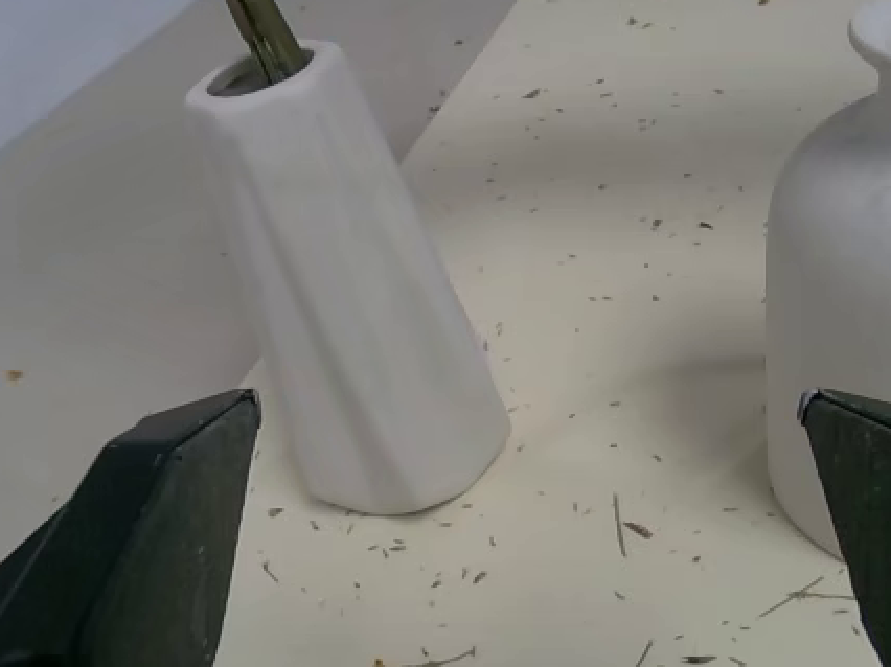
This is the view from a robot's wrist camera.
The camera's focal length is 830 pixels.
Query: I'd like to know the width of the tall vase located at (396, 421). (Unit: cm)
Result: Close to 5.1 cm.
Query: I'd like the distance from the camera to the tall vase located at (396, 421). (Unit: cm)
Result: I'd estimate 22.4 cm.
